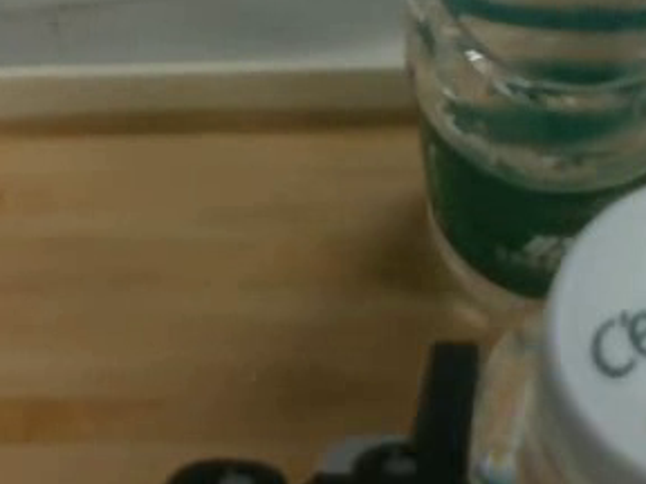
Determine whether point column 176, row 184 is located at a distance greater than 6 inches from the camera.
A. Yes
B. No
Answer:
A
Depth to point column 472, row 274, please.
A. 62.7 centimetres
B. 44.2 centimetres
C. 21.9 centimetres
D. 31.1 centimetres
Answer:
D
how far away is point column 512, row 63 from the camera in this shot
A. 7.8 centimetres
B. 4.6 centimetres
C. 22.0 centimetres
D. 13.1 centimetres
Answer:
C
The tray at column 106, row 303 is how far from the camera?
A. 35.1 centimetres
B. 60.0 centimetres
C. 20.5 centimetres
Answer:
A
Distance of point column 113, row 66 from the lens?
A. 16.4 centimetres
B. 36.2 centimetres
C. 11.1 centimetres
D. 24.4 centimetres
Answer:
B
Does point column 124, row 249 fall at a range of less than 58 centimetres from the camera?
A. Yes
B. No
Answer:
A
